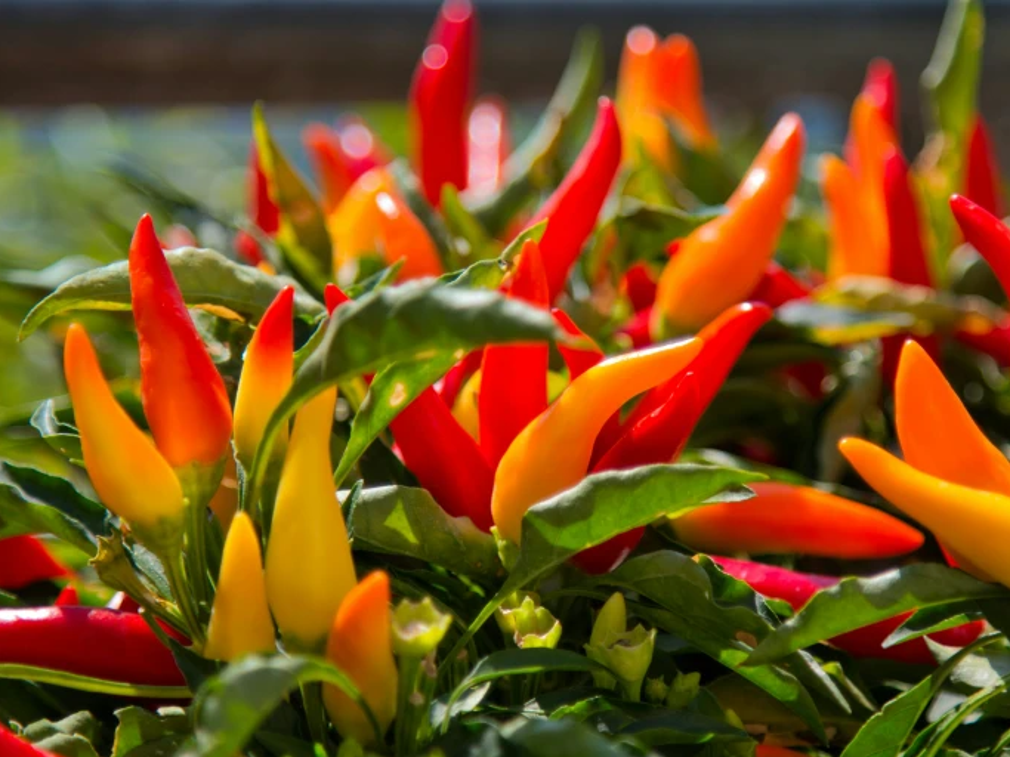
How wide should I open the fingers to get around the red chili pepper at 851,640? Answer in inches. Roughly 0.4 inches.
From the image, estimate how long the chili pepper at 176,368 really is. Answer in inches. Roughly 1.7 inches.
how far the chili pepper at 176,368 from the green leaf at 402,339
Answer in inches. Roughly 1.9 inches.
